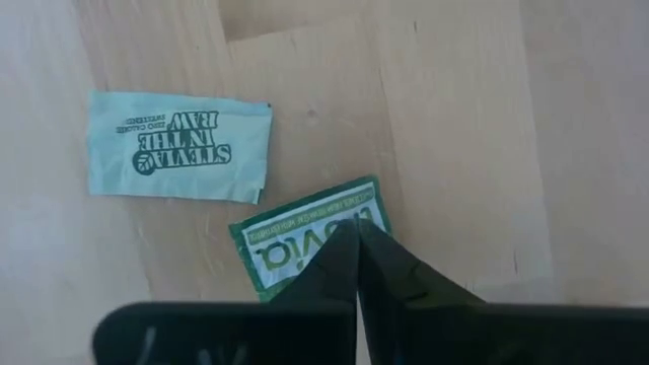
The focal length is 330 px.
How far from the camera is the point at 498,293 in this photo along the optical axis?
112mm

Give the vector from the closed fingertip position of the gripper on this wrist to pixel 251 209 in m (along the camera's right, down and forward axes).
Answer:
(-0.035, -0.009, 0.001)

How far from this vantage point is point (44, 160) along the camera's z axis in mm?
110

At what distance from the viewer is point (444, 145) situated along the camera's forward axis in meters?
0.107

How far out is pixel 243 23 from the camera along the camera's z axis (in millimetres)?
104

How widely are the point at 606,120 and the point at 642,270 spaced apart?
0.053 meters

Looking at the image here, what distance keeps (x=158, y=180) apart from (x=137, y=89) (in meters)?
0.031

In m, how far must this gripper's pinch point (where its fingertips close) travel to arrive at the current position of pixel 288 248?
0.023

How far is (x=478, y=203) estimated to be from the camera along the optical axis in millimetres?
108

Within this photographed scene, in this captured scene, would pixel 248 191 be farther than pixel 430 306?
Yes

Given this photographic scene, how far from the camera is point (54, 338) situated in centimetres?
11.7

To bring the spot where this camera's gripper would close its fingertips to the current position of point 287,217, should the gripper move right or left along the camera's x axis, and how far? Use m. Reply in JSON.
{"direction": "left", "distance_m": 0.023}

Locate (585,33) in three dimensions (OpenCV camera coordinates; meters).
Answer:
(0.082, -0.047, 0.102)

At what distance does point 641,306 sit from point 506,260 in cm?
5.0

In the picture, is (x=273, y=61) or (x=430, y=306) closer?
(x=430, y=306)

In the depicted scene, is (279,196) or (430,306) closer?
(430,306)

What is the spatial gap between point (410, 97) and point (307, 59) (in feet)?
0.115

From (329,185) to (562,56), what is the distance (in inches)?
3.34

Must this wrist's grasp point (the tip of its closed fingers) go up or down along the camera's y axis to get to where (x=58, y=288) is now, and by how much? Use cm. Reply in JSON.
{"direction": "down", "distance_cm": 1.9}

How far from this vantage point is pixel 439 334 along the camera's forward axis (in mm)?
45

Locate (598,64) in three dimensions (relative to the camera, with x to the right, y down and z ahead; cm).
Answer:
(8.7, -3.8, 10.3)

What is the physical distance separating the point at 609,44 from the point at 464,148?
0.181 ft

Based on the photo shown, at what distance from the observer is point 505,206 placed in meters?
0.108

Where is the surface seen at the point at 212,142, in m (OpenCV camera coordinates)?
(-0.037, -0.013, 0.107)

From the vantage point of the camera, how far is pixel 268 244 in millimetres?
110
